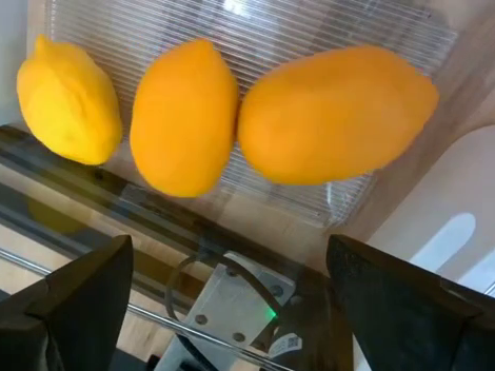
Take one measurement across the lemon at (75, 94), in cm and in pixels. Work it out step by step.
True span ≈ 5.2 cm
Edges: (46, 145), (94, 62)
Span in the image = sqrt((94 - 46)^2 + (145 - 62)^2) = 96 px
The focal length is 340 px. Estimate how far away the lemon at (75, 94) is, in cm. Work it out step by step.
Depth = focal length * true span / span in the image = 340 * 5.2 / 96 = 18.4 cm
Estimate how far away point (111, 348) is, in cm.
8.9
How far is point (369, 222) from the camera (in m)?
0.21
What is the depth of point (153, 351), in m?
0.32
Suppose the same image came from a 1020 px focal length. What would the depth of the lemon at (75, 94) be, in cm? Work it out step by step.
Depth = focal length * true span / span in the image = 1020 * 5.2 / 96 = 55.2 cm
